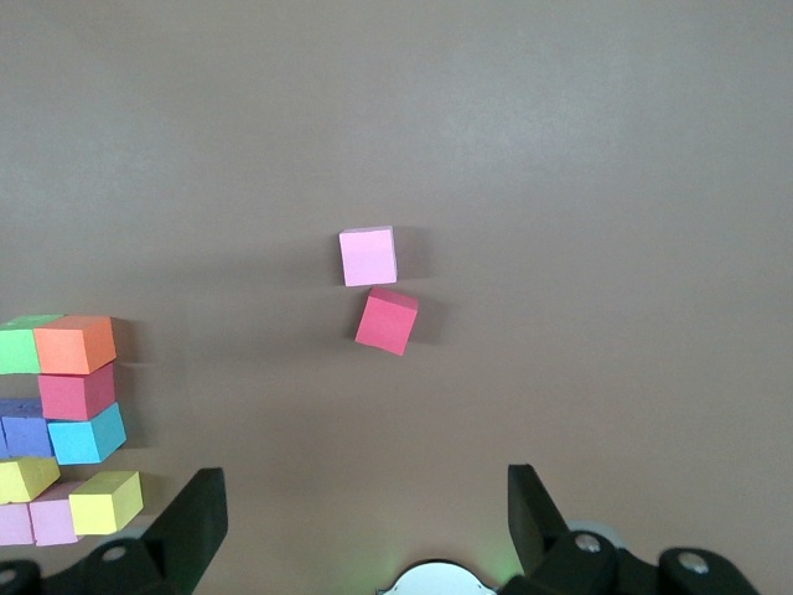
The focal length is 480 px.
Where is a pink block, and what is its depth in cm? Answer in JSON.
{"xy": [368, 257], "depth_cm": 54.5}
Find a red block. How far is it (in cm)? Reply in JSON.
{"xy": [387, 320], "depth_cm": 56.9}
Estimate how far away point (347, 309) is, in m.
0.626
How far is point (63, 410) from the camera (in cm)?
61.5
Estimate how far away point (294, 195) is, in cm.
59.4
